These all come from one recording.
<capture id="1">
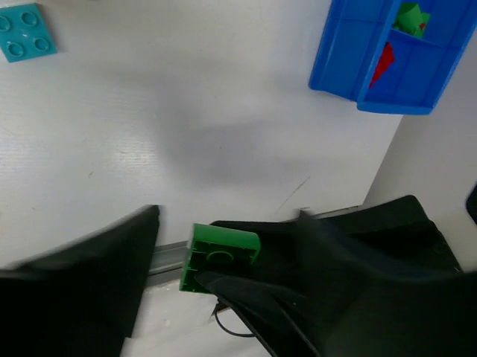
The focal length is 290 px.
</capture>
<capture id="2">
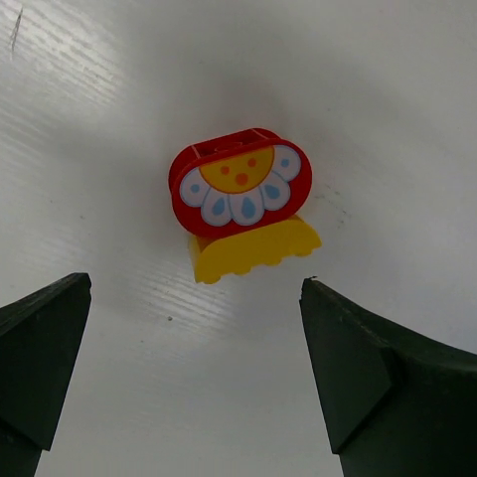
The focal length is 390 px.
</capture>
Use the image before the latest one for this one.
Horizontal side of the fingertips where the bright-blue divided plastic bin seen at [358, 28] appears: right
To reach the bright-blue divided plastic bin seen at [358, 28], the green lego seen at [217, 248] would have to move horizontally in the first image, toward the right.
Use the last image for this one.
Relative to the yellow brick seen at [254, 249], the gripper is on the left.
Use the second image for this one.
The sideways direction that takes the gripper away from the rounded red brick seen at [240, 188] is left.
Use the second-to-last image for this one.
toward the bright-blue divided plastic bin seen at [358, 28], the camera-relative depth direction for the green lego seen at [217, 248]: farther
